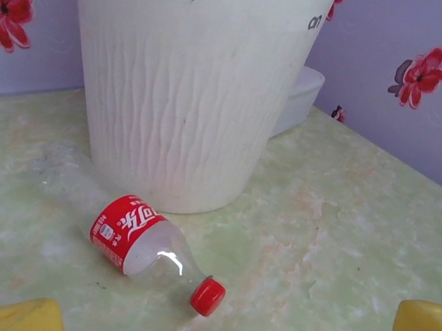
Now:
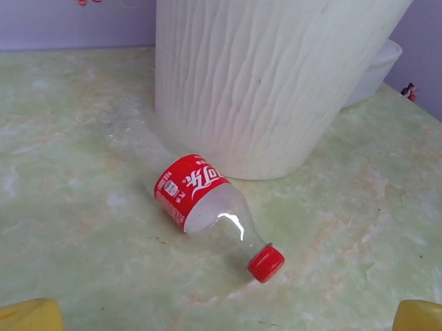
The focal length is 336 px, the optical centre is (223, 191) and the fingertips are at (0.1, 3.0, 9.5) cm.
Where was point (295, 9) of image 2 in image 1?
[206, 56]
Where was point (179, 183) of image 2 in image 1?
[114, 226]
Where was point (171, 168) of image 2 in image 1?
[105, 212]
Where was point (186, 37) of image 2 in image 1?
[108, 84]
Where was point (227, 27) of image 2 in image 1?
[147, 74]
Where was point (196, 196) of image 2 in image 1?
[132, 237]
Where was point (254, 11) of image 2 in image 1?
[169, 59]
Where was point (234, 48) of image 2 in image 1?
[156, 93]
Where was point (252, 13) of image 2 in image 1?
[168, 60]
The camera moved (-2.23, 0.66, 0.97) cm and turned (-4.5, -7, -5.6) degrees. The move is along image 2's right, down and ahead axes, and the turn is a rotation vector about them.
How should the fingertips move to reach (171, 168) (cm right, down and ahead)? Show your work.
Same point in image 1: (105, 212)
Lens distortion: small
Without the rotation = (105, 212) rotated by (4.5, 7, 5.6) degrees = (149, 176)
Shift in x = 149 - 171 = -22 px
Pixels from centre = 149 - 223 = -74 px
Depth = (focal length * move right - pixels from centre * move ahead) / shift = (336 * (-2.23) - (-74) * 0.97) / (-22) = (-749.28 - (-71.78)) / (-22) = -677.5 / (-22) = 30.8 cm
Right of the camera = (x - centre x) * depth / focal length = (171 - 223) * 30.8 / 336 = -4.8 cm
Down from the camera = (y - centre y) * depth / focal length = (168 - 191) * 30.8 / 336 = -2.1 cm
Offset = (right, down, depth) - fingertips = (-4.8, -2.1, 30.8) - (0.1, 3.0, 9.5) = (-4.9, -5.1, 21.3) cm
Between the fingers? no
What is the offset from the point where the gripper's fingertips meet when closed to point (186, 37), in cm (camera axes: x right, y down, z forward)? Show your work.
Same point in image 1: (108, 84)
Lens distortion: small
Without the rotation = (108, 84) rotated by (4.5, 7, 5.6) degrees = (162, 49)
Shift in x = 162 - 186 = -24 px
Pixels from centre = 162 - 223 = -61 px
Depth = (focal length * move right - pixels from centre * move ahead) / shift = (336 * (-2.23) - (-61) * 0.97) / (-24) = (-749.28 - (-59.17)) / (-24) = -690.11 / (-24) = 28.8 cm
Right of the camera = (x - centre x) * depth / focal length = (186 - 223) * 28.8 / 336 = -3.2 cm
Down from the camera = (y - centre y) * depth / focal length = (37 - 191) * 28.8 / 336 = -13.2 cm
Offset = (right, down, depth) - fingertips = (-3.2, -13.2, 28.8) - (0.1, 3.0, 9.5) = (-3.3, -16.2, 19.3) cm
Between the fingers? no
